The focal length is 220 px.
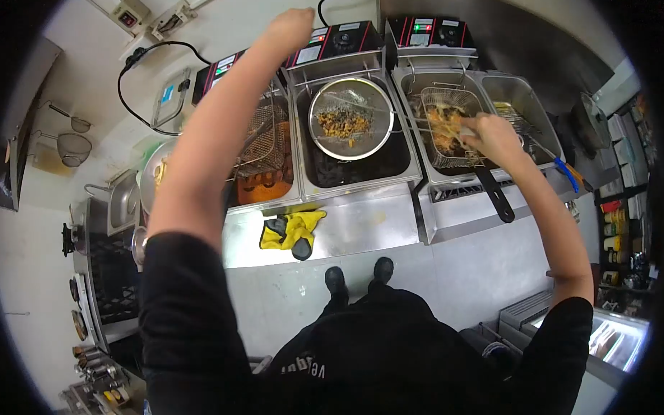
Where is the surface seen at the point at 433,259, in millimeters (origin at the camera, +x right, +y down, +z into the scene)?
(651, 327, 1274)

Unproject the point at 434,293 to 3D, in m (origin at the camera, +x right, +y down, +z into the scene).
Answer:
(0.687, 0.564, 1.273)

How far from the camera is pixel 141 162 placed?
878 mm

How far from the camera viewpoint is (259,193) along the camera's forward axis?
2.071ft

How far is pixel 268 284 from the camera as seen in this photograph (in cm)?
145.8

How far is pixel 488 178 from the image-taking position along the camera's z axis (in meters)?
0.38

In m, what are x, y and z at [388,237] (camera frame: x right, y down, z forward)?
(0.167, 0.090, 0.637)

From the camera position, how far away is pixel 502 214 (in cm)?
31.5

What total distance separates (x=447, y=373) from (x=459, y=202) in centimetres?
100.9

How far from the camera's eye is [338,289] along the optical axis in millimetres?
1314

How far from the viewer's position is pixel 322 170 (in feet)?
1.87

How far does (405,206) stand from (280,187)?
36.4 cm

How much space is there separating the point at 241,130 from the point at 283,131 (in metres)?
0.34

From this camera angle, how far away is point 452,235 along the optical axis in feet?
2.03

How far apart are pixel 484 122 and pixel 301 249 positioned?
536mm

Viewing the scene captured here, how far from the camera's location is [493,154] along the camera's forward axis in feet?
0.87
